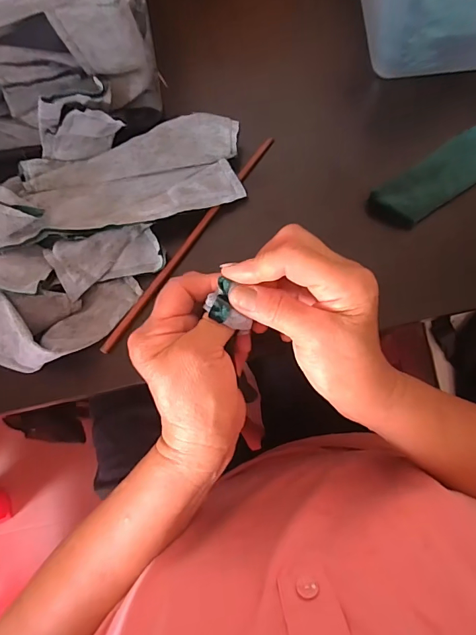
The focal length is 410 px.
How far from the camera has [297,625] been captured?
206mm

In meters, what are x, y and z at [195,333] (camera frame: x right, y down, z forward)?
(-0.026, 0.011, 0.260)

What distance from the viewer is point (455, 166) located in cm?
35.5

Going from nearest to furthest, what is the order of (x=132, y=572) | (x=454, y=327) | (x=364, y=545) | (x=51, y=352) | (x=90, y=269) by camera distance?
(x=364, y=545), (x=132, y=572), (x=51, y=352), (x=90, y=269), (x=454, y=327)

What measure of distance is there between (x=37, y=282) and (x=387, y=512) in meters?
0.30

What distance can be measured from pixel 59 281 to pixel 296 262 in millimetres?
201

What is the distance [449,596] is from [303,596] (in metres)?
0.08

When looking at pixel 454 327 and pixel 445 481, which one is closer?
pixel 445 481

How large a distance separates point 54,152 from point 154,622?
366mm

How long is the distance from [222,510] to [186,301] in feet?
0.58

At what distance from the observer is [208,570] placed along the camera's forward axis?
25.4cm

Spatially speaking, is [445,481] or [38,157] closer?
[445,481]

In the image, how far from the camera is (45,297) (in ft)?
1.09

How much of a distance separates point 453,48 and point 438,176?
0.373ft

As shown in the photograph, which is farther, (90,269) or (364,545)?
(90,269)

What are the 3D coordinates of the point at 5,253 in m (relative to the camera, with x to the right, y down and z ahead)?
(-0.180, -0.048, 0.337)

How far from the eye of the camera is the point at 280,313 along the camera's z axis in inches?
9.87

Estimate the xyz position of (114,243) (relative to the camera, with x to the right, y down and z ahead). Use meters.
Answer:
(-0.101, -0.060, 0.353)

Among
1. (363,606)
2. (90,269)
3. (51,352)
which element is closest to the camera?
(363,606)

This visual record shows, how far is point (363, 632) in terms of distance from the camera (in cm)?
19.5

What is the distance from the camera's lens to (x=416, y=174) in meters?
0.35

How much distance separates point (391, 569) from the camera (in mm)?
220

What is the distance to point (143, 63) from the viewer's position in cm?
32.6
